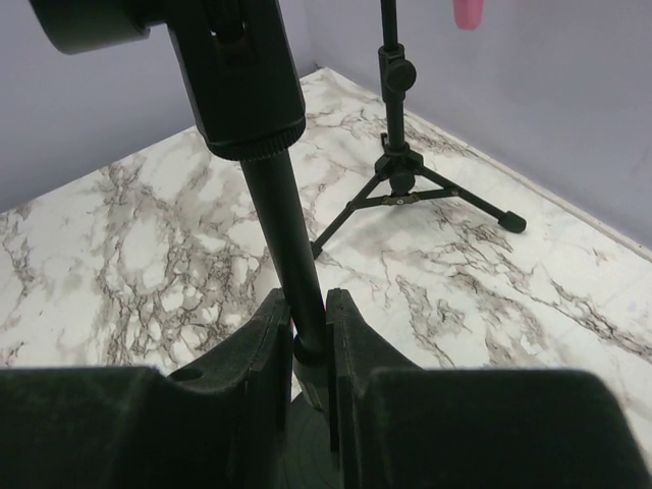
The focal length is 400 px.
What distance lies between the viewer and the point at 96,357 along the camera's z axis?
1.132 ft

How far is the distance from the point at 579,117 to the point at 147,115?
0.546m

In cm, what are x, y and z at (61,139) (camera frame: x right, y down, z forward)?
(-36.8, -14.8, 54.4)

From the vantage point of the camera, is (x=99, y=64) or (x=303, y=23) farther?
(x=303, y=23)

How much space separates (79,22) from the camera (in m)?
0.064

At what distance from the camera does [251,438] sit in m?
0.062

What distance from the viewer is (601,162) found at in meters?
0.330

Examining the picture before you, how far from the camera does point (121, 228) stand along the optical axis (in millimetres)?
456

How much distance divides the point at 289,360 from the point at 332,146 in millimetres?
405

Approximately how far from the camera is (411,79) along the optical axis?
280 millimetres

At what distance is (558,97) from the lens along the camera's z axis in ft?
1.097

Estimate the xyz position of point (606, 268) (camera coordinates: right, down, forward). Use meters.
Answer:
(0.223, 0.017, 0.317)

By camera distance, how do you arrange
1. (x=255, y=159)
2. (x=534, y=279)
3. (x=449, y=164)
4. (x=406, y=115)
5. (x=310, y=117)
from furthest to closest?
1. (x=310, y=117)
2. (x=406, y=115)
3. (x=449, y=164)
4. (x=534, y=279)
5. (x=255, y=159)

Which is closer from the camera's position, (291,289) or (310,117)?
(291,289)

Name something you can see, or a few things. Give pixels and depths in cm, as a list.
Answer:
- tripod stand (399,174): 33.9 cm

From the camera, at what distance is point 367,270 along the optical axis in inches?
14.05

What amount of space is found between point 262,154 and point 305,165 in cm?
40.1

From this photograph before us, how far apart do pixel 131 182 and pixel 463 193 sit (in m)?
0.408
